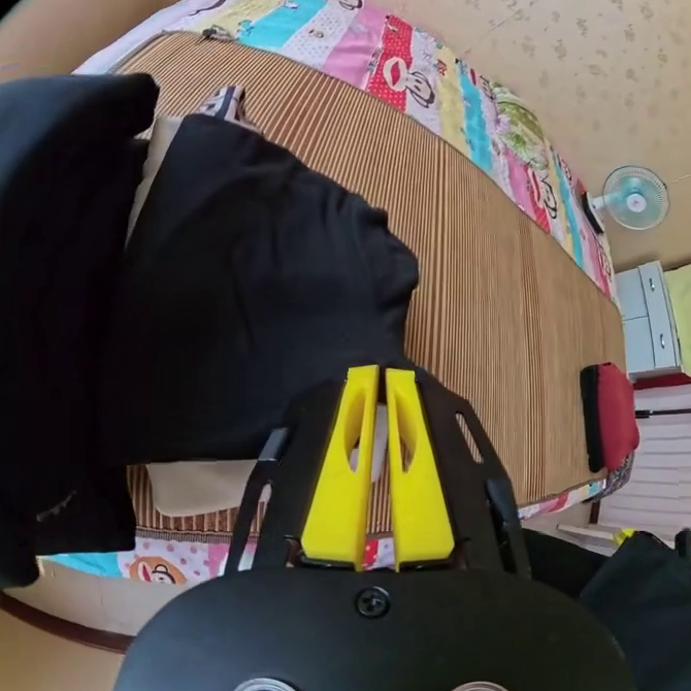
In this image, the depth of the spot at x=316, y=581 is roughly 0.046 m.
From the camera's viewpoint, the closer of the spot at x=516, y=192 and the spot at x=640, y=295 is the spot at x=516, y=192.
The range from the camera to the spot at x=389, y=261 is 0.266 m.
distance from the spot at x=467, y=120 to the spot at x=516, y=192 is roughly 0.274 m
